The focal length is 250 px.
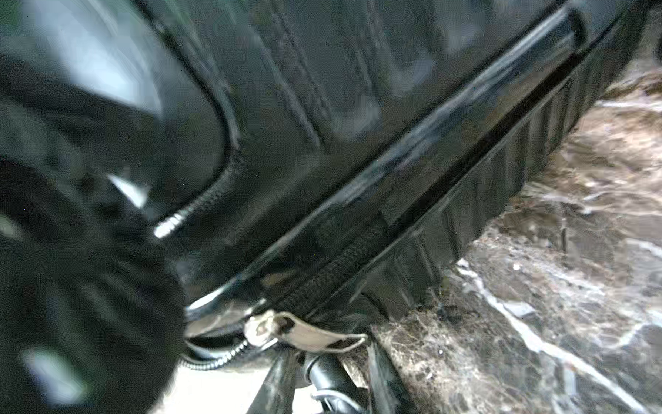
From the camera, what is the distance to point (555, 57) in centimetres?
9.1

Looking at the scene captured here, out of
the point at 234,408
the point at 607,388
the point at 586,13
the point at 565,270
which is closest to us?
the point at 586,13

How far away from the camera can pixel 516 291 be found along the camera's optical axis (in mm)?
147

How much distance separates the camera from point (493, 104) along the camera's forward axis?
88 millimetres

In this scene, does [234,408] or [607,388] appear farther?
[234,408]

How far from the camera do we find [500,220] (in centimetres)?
17.8

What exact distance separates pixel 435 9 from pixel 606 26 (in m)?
0.085

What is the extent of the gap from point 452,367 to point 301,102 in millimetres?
152

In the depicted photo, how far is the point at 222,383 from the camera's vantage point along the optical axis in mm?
199

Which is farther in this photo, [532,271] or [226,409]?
[226,409]

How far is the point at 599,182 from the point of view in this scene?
0.164 meters

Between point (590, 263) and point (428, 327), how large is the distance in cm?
9.4

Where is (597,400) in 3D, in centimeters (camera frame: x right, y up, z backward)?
(11.7, -7.9, -10.8)

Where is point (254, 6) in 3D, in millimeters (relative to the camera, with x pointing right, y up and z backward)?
(-15, 38, -51)

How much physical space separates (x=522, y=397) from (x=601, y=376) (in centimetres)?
3.4

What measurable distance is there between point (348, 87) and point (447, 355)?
0.484 ft

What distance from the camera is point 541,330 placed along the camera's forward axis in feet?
0.431

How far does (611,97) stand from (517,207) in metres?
0.115

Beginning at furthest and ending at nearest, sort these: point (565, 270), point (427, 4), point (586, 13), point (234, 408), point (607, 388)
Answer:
point (234, 408)
point (565, 270)
point (607, 388)
point (586, 13)
point (427, 4)

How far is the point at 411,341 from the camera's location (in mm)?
156

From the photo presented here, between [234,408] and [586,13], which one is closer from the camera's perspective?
[586,13]

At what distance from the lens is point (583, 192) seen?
0.538 ft

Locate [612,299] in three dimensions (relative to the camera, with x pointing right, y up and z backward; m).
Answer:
(0.142, -0.043, -0.126)
